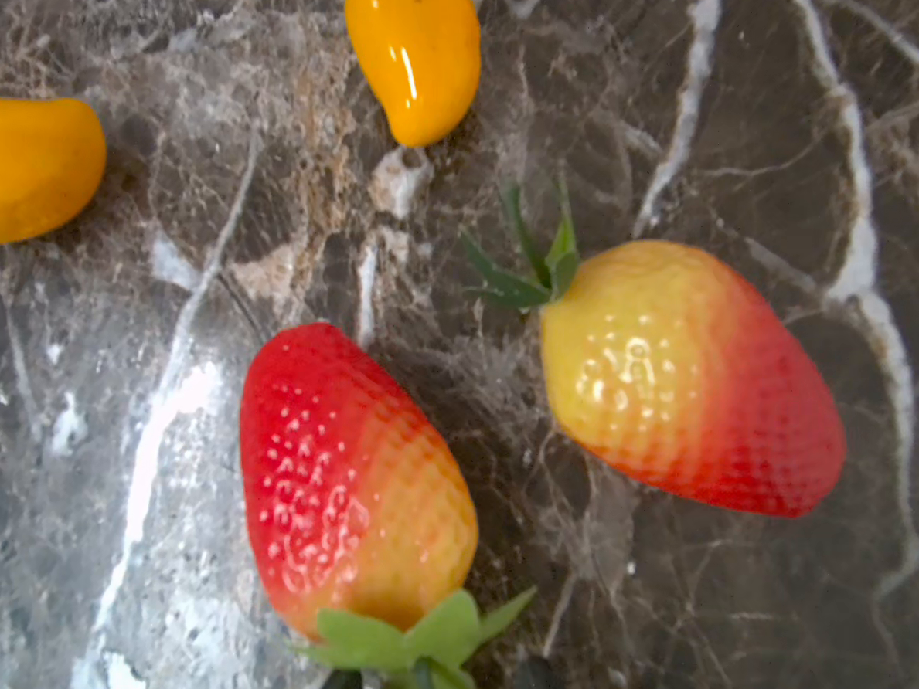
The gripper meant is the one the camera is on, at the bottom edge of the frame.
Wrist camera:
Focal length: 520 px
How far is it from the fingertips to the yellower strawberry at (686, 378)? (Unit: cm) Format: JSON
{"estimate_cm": 6.7}
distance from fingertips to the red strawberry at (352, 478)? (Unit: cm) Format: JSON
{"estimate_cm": 4.1}
